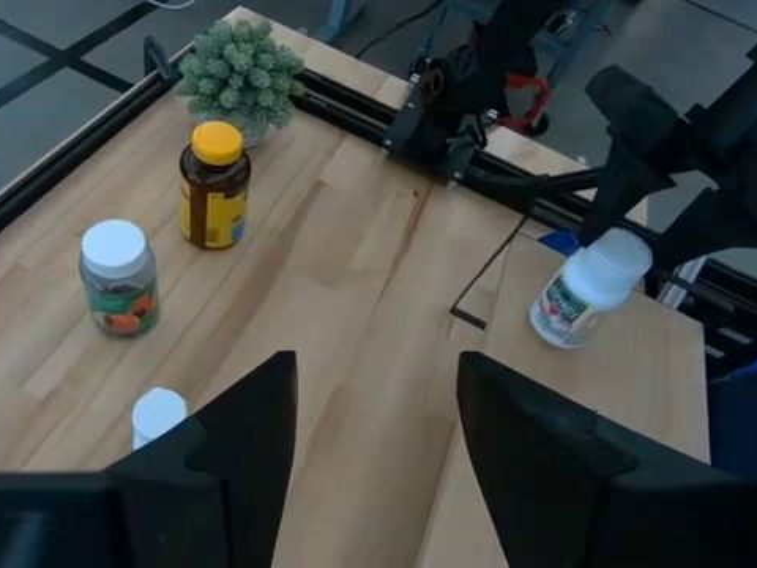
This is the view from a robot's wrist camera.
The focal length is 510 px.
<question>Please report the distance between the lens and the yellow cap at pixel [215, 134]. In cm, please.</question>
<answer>Estimated at 49cm.</answer>
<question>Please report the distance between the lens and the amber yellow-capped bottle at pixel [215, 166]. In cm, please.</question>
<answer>Estimated at 49cm.</answer>
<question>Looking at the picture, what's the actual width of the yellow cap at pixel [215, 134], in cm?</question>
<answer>Something like 5cm.</answer>
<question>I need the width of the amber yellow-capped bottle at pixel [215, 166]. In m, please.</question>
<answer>0.07m, roughly.</answer>
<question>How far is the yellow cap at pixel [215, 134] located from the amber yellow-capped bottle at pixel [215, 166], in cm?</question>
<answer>Roughly 3cm in a straight line.</answer>
